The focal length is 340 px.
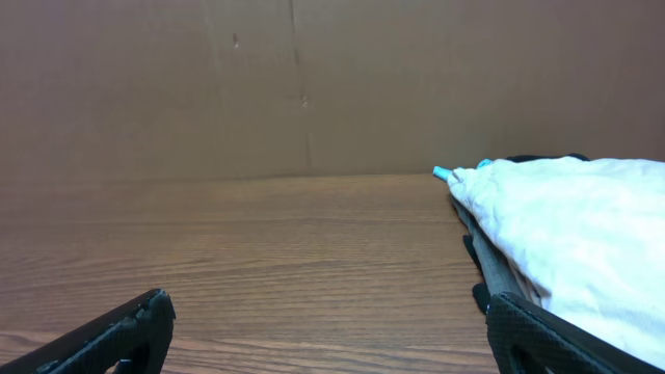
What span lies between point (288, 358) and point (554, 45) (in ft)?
1.938

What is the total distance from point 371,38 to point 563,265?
0.428m

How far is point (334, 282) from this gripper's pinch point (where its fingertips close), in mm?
292

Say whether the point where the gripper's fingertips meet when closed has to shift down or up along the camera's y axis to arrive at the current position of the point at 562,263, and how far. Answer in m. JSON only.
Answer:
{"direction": "down", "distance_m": 0.026}

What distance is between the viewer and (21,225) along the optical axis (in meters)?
0.556

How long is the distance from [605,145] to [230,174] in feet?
2.260

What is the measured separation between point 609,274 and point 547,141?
419 millimetres

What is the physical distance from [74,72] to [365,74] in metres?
0.521

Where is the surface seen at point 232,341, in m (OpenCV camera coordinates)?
(-0.091, 0.146, 0.314)

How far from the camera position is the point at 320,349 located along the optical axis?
0.298m

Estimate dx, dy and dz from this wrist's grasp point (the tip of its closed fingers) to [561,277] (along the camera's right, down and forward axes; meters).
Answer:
(0.175, 0.035, 0.157)

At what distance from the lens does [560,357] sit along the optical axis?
0.218 ft

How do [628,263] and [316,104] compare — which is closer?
[628,263]

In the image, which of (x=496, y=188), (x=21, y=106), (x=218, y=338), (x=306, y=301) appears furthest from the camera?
(x=21, y=106)

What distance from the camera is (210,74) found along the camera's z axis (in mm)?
583

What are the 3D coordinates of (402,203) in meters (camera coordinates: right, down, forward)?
(0.114, 0.027, 0.528)

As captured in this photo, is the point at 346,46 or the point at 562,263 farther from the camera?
the point at 346,46

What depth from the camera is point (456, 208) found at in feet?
1.585

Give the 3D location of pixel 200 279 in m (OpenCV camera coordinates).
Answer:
(-0.153, 0.112, 0.397)

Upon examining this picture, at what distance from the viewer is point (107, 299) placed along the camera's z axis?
37.7 centimetres

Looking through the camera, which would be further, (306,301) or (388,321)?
(306,301)

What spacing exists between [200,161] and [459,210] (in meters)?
0.483

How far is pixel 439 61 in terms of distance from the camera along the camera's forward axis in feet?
1.806

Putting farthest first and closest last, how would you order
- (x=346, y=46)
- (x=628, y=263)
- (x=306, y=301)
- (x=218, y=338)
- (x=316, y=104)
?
(x=316, y=104), (x=346, y=46), (x=306, y=301), (x=218, y=338), (x=628, y=263)

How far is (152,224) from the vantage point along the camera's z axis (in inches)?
20.70

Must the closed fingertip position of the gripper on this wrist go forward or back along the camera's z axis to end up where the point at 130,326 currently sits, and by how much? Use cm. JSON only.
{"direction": "back", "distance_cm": 1.9}

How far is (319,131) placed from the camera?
0.616 m
